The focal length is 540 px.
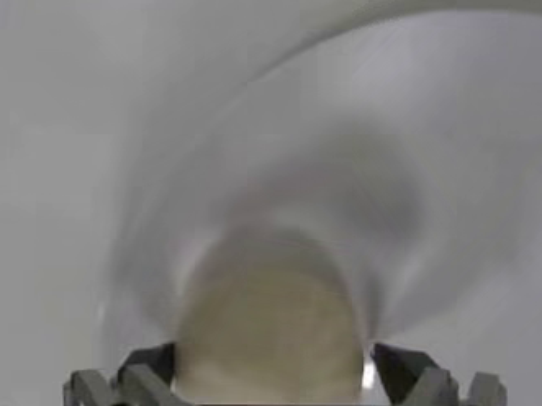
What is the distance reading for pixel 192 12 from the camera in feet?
0.82

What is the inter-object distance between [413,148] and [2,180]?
189 mm

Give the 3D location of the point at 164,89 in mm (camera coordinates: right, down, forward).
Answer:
(-49, -52, 249)

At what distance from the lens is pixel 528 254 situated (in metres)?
0.24

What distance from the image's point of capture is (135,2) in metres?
0.25

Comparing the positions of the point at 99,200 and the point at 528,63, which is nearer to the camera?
the point at 528,63

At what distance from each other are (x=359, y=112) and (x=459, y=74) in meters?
0.04

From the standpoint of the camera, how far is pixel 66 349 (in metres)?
0.25

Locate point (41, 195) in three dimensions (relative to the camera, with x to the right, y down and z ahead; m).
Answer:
(-0.108, -0.003, 0.248)

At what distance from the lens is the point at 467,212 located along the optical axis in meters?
0.24

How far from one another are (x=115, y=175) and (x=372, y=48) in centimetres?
12.7

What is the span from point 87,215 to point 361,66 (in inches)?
5.50

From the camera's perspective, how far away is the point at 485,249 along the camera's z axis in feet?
0.79

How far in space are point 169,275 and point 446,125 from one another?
0.446 feet

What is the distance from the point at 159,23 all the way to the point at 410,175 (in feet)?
0.44

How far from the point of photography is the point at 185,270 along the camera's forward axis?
0.766 feet

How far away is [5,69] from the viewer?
25.0 cm

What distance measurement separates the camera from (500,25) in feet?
0.72

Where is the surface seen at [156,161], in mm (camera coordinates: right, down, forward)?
(-53, -19, 248)
